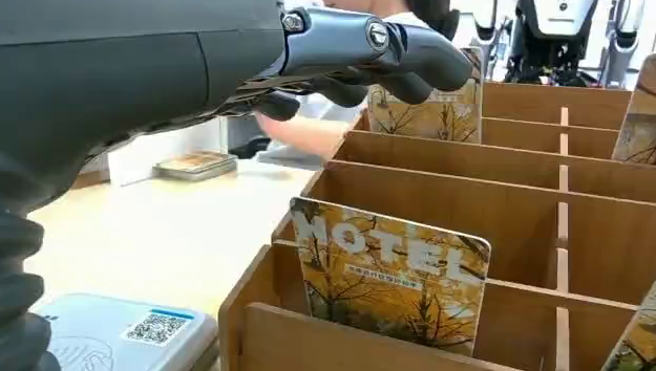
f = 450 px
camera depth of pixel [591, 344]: 12.7 centimeters
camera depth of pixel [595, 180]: 17.6 centimeters
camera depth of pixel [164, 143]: 55.8 centimeters
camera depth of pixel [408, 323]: 13.0 centimeters
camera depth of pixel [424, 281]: 11.7 centimeters
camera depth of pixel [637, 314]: 9.5 centimeters
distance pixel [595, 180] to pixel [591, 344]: 7.6 centimeters
